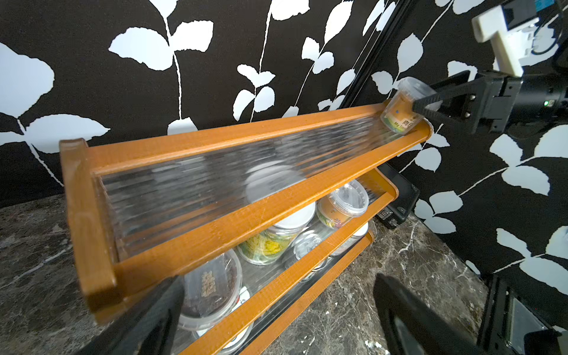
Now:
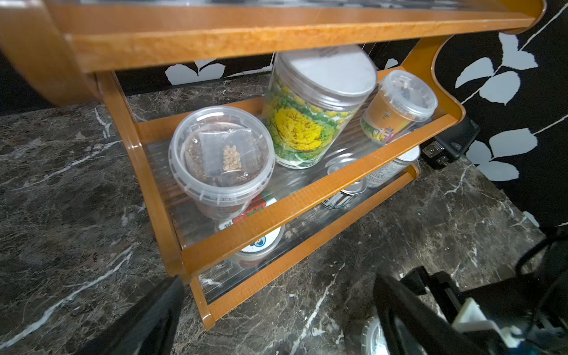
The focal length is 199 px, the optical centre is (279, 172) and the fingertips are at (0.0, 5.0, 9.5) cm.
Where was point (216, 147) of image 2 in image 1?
[196, 276]
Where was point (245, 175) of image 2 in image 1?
[218, 299]
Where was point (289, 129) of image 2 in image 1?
[254, 242]
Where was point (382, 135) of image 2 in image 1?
[333, 223]
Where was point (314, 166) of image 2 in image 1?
[282, 255]
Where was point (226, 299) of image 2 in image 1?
out of view
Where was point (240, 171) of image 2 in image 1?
[214, 296]
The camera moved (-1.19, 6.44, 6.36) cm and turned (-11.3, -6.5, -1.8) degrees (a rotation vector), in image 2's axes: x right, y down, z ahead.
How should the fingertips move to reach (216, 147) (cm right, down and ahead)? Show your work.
Match in image 1: (196, 276)
Lens distortion: small, but non-square pixels can throw off triangulation
Depth by eye ≈ 13.9 cm
Right of the camera = (x - centre x) × depth / focal length = (216 - 279) × 13.9 / 199 = -4.4 cm
Down from the camera = (y - centre y) × depth / focal length = (147 - 172) × 13.9 / 199 = -1.7 cm
Offset = (right, down, depth) - fingertips = (-4.4, -1.7, 13.9) - (0.0, 5.0, 9.5) = (-4.4, -6.7, 4.4) cm
Between the fingers? no
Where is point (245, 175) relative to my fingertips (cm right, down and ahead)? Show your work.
Match in image 1: (218, 299)
Lens distortion: small, but non-square pixels can throw off triangulation
Depth by eye ≈ 13.2 cm
Right of the camera = (x - centre x) × depth / focal length = (245 - 279) × 13.2 / 199 = -2.3 cm
Down from the camera = (y - centre y) × depth / focal length = (175 - 172) × 13.2 / 199 = 0.2 cm
Offset = (right, down, depth) - fingertips = (-2.3, 0.2, 13.2) - (0.0, 5.0, 9.5) = (-2.3, -4.8, 3.7) cm
Between the fingers? no
